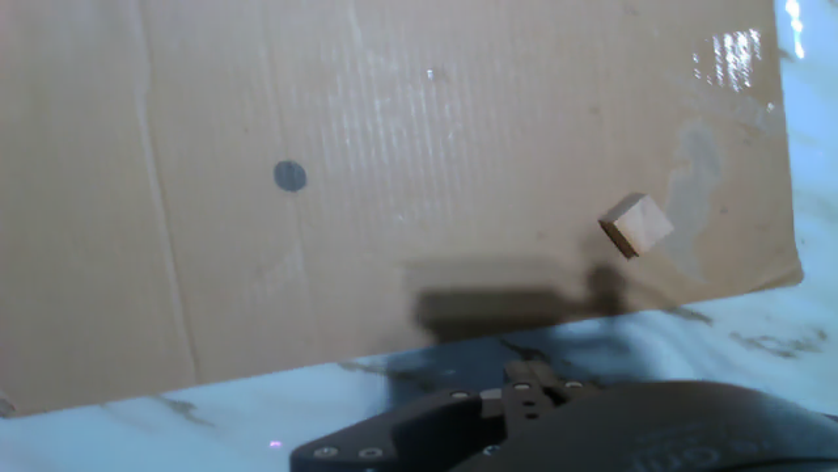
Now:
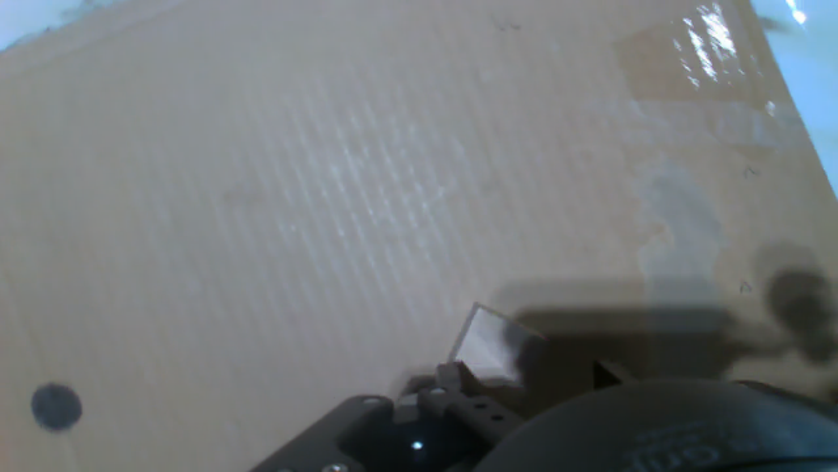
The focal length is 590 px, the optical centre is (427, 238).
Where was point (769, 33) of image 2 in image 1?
[782, 59]
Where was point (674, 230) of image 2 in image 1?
[693, 165]
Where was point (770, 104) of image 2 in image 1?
[770, 104]
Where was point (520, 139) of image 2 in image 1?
[619, 85]
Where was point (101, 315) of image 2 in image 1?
[331, 128]
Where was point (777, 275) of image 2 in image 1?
[743, 208]
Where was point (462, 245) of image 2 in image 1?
[566, 143]
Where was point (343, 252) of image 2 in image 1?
[492, 128]
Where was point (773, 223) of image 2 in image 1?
[750, 176]
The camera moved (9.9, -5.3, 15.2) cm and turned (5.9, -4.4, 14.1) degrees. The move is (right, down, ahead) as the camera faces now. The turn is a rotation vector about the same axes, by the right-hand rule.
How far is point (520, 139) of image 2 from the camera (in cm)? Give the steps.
Match in image 1: (619, 85)
Lens distortion: small
Corrected for the turn = (619, 85) rotated by (-5.9, 4.4, -14.1) degrees = (628, 97)
Parallax in x = 628 - 520 = 108 px
Pixels from centre = 628 - 427 = 201 px
Depth = (focal length × move right - pixels from centre × move ahead) / parallax = (590 × 9.9 - 201 × 15.2) / 108 = (5841 - 3055.2) / 108 = 2785.8 / 108 = 25.8 cm
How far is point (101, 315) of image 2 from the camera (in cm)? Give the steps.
Match in image 1: (331, 128)
Lens distortion: small
Corrected for the turn = (331, 128) rotated by (-5.9, 4.4, -14.1) degrees = (362, 211)
Parallax in x = 362 - 101 = 261 px
Pixels from centre = 362 - 427 = -65 px
Depth = (focal length × move right - pixels from centre × move ahead) / parallax = (590 × 9.9 - (-65) × 15.2) / 261 = (5841 - (-988)) / 261 = 6829 / 261 = 26.2 cm
